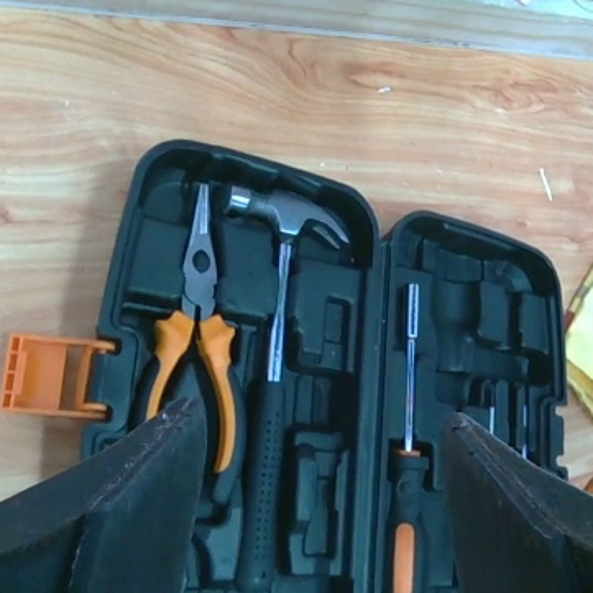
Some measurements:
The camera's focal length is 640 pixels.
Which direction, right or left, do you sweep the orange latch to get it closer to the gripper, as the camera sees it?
Right
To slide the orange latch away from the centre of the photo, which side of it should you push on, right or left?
Right
